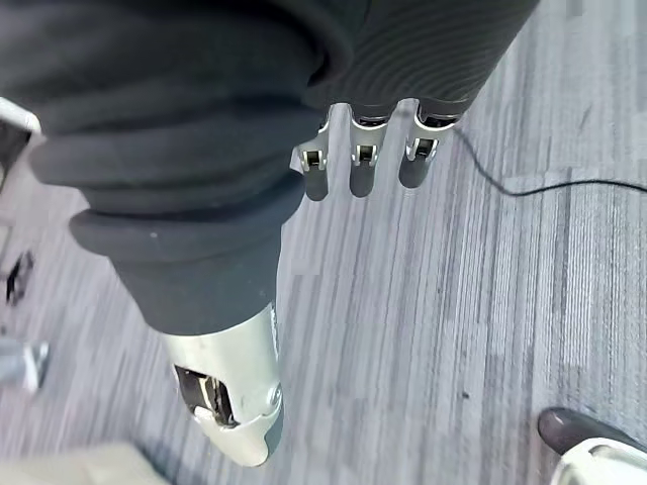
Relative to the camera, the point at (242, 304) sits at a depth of 6.5 cm.
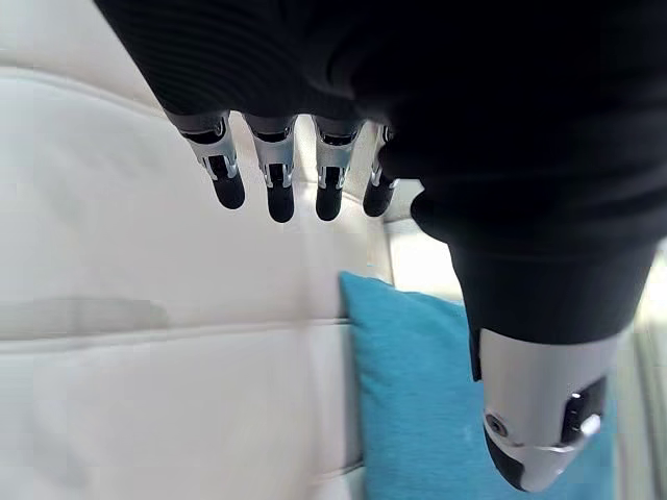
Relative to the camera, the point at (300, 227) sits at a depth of 37.9 cm.
